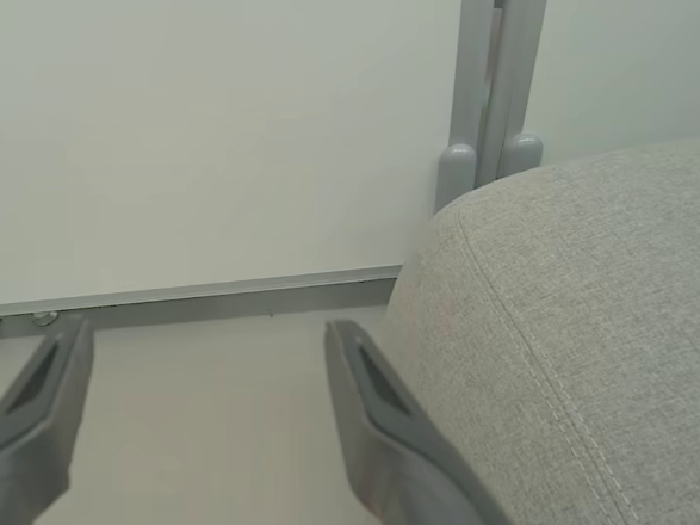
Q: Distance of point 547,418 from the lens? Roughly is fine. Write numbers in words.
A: Eleven inches
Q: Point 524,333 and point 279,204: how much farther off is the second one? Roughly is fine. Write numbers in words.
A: Fifteen inches
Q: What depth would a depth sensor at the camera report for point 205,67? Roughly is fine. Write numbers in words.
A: Twenty-three inches
